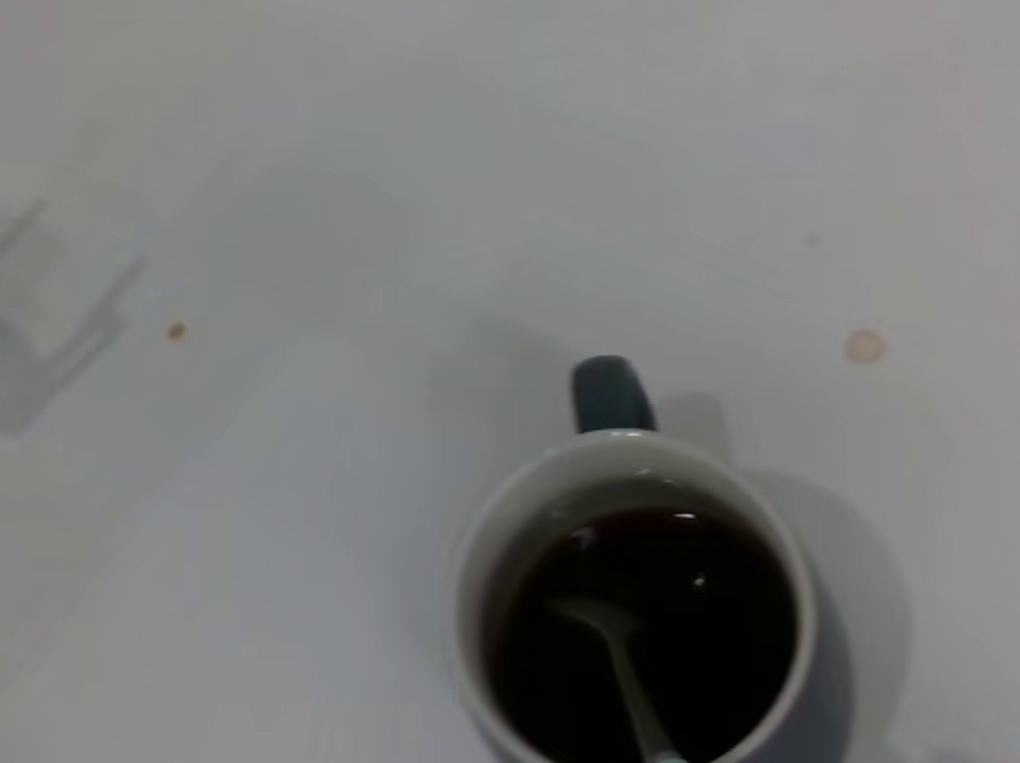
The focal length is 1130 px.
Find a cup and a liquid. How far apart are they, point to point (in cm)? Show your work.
Cup: at (614, 464), depth ≈ 29.7 cm
Liquid: at (706, 590), depth ≈ 29.0 cm
Gap across the image ≈ 3.8 cm
Depth gap = 29.7 - 29.0 = 0.7 cm
Straight-line distance = sqrt(gap across the image^2 + depth gap^2) = sqrt(3.8^2 + 0.7^2) = 3.9 cm
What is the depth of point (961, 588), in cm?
29.8
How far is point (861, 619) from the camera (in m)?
0.301
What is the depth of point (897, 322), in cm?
34.2
